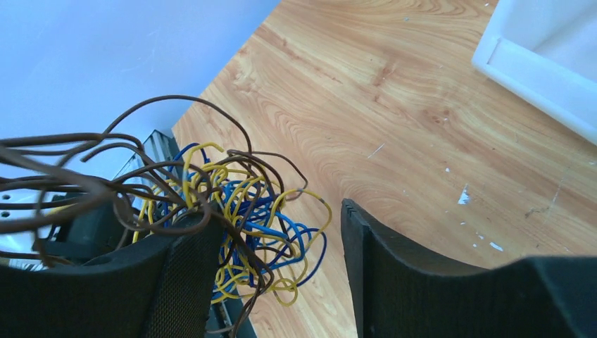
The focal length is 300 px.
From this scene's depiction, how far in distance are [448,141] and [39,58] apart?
0.60 m

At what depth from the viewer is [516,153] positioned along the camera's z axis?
0.23 meters

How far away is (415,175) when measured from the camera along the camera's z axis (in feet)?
0.89

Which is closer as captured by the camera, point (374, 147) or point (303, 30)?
point (374, 147)

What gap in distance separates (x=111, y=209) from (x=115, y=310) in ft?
1.11

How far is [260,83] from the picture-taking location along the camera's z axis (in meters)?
0.48

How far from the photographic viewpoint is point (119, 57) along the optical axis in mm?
526

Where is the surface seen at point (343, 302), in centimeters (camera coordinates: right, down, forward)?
(1.3, 3.7, 8.3)

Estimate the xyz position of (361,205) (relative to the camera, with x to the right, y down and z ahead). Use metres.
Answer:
(0.063, 0.036, 0.290)

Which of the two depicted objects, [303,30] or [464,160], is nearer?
[464,160]

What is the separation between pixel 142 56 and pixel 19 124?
0.775ft

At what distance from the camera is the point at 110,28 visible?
49.8cm

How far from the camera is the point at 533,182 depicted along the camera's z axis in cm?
21.8

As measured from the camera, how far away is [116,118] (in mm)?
583

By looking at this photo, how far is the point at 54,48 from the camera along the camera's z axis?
0.48m

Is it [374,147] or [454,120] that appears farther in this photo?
[374,147]

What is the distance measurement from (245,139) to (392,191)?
0.779ft
